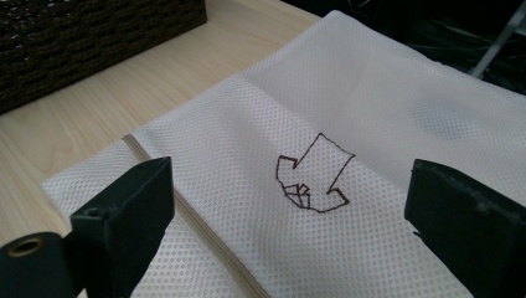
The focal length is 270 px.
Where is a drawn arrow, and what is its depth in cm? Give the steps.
Location: (308, 176)
Endpoints: (285, 195), (353, 157)
Size in pixels = √((353 - 285)² + (195 - 157)²) = 78 px
Actual size ≈ 6.2 cm
Distance from the camera = focal length · actual size / size in pixels = 270 · 6.2 / 78 = 21.5 cm
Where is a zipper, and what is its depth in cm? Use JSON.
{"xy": [247, 282], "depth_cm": 16.1}
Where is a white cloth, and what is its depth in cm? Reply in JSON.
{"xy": [345, 86], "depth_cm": 28.5}
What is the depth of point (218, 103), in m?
0.266
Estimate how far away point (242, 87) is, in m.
0.276
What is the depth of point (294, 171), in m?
0.214
